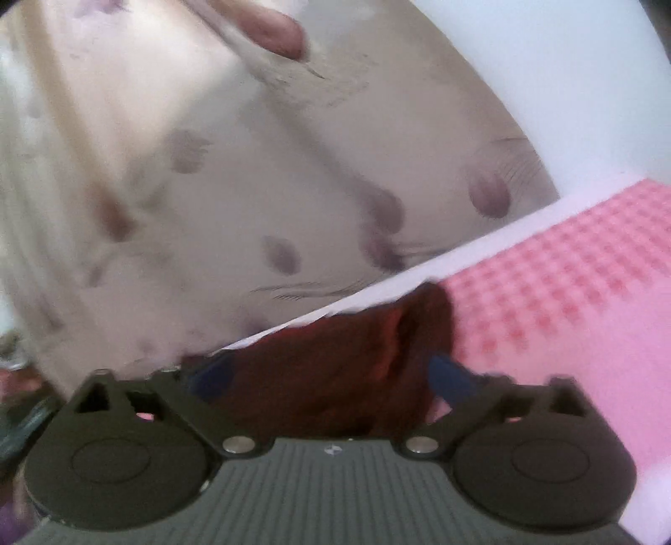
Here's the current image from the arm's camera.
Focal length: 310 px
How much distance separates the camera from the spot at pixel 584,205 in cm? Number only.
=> 26.9
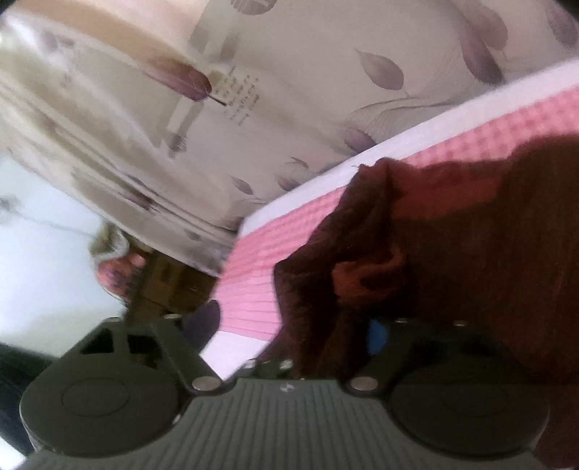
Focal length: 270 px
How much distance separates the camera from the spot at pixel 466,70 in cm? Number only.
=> 26.8
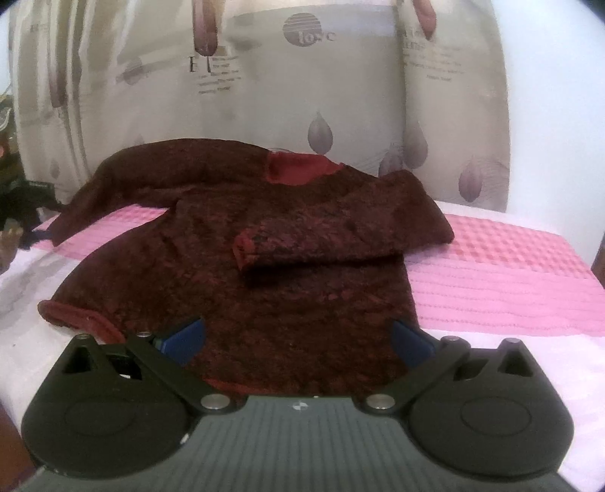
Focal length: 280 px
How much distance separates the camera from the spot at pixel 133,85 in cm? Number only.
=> 52.8
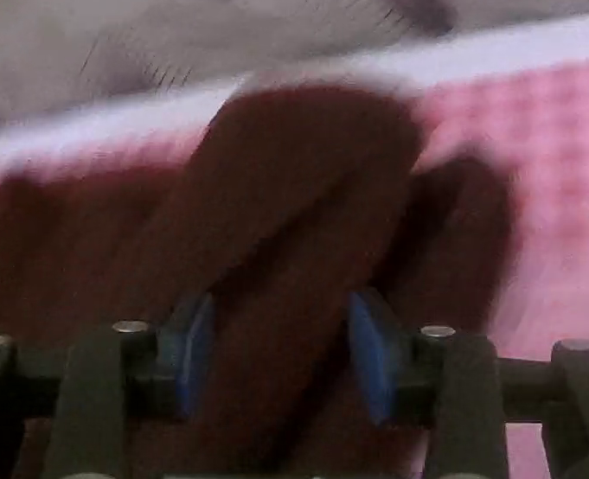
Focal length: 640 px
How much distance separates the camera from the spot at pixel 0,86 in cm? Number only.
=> 62.4
